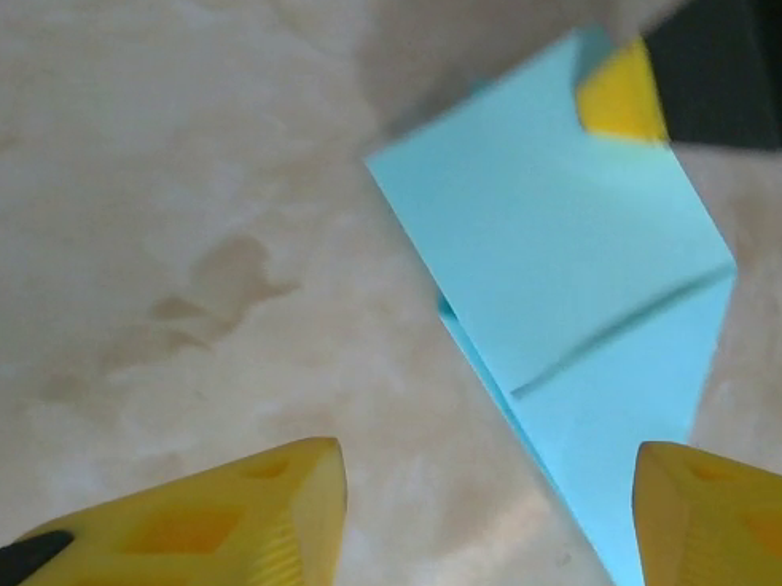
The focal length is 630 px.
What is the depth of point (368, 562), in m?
0.21
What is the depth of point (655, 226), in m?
0.22
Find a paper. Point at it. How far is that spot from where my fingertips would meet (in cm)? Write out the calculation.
Where the fingertips would meet: pixel (490, 471), depth ≈ 9.4 cm
Paper: pixel (582, 265), depth ≈ 22.2 cm
Ahead = object depth - fingertip depth = 22.2 - 9.4 = 12.8 cm
Right of the fingertips ≈ 3.4 cm
Down from the fingertips ≈ -2.6 cm
Distance = √(ahead² + right² + down²) = √(12.8² + 3.4² + (-2.6)²) = 13.5 cm
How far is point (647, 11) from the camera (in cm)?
31.5
